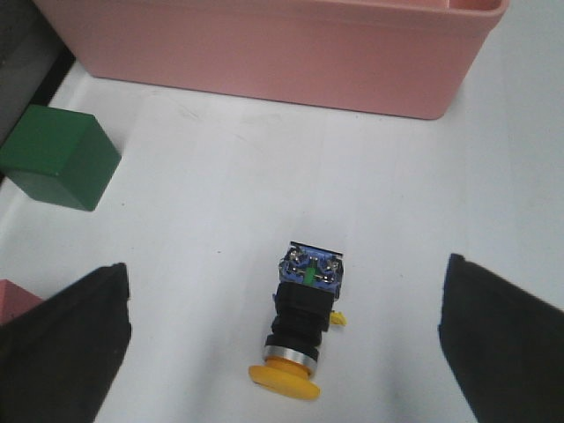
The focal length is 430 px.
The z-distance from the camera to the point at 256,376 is 22.0 centimetres.
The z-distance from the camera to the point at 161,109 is 35.2 centimetres.
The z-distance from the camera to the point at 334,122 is 33.0 centimetres.
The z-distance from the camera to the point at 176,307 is 27.1 centimetres.
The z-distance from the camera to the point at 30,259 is 29.3 centimetres.
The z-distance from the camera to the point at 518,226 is 28.0 centimetres.
